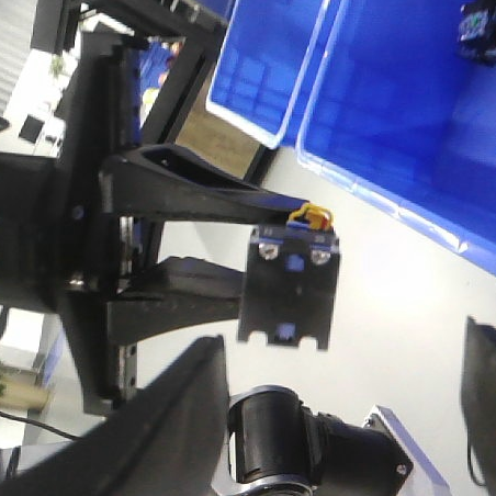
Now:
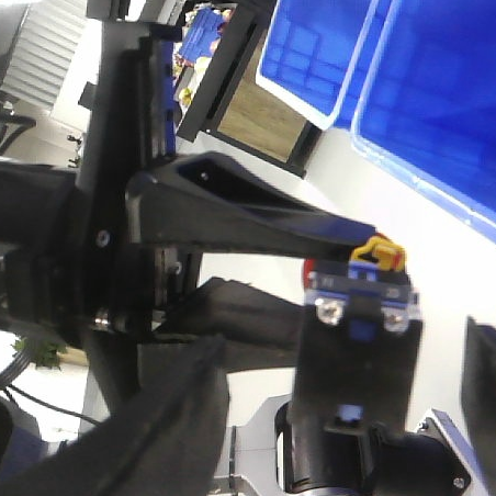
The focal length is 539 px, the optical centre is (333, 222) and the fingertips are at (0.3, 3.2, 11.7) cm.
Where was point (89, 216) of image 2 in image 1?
[67, 192]
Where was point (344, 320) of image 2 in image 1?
[280, 257]
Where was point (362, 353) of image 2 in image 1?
[294, 281]
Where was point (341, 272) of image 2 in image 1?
[279, 227]
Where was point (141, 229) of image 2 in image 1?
[112, 201]
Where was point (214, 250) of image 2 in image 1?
[175, 219]
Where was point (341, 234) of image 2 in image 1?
[280, 204]
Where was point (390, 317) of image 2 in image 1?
[316, 255]
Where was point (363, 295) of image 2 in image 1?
[295, 239]
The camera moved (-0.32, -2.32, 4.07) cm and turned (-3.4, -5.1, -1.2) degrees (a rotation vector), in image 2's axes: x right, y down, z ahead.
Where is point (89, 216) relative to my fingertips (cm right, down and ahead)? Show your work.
Same point in image 1: (67, 192)
Lens distortion: small
Corrected for the turn = (67, 192) rotated by (3.4, 5.1, 1.2) degrees = (124, 157)
Parallax in y = 157 - 216 = -59 px
Pixels from centre = 157 - 222 = -65 px
Depth = (focal length · move down - pixels from centre · move ahead) / parallax = (539 · (-2.32) - (-65) · 4.07) / (-59) = (-1250.48 - (-264.55)) / (-59) = -985.93 / (-59) = 16.7 cm
Right of the camera = (x - centre x) · depth / focal length = (89 - 333) · 16.7 / 539 = -7.6 cm
Down from the camera = (y - centre y) · depth / focal length = (216 - 222) · 16.7 / 539 = -0.2 cm
Offset = (right, down, depth) - fingertips = (-7.6, -0.2, 16.7) - (0.3, 3.2, 11.7) = (-7.9, -3.4, 5.0) cm
Would closing now pinch that exact spot? no
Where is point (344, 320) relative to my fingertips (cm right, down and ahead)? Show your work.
Same point in image 1: (280, 257)
Lens distortion: small
Corrected for the turn = (280, 257) rotated by (3.4, 5.1, 1.2) degrees = (328, 224)
Parallax in y = 224 - 320 = -96 px
Pixels from centre = 224 - 222 = 2 px
Depth = (focal length · move down - pixels from centre · move ahead) / parallax = (539 · (-2.32) - 2 · 4.07) / (-96) = (-1250.48 - 8.14) / (-96) = -1258.62 / (-96) = 13.1 cm
Right of the camera = (x - centre x) · depth / focal length = (344 - 333) · 13.1 / 539 = 0.3 cm
Down from the camera = (y - centre y) · depth / focal length = (320 - 222) · 13.1 / 539 = 2.4 cm
Offset = (right, down, depth) - fingertips = (0.3, 2.4, 13.1) - (0.3, 3.2, 11.7) = (0.0, -0.8, 1.4) cm
Would closing now pinch that exact spot? no
